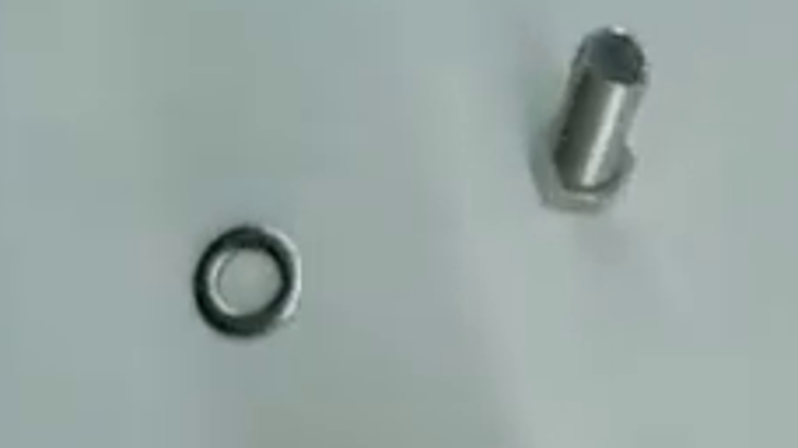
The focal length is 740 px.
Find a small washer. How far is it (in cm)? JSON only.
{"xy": [246, 239], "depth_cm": 23.1}
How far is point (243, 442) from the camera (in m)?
0.22
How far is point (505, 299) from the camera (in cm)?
22.5
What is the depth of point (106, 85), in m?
0.25
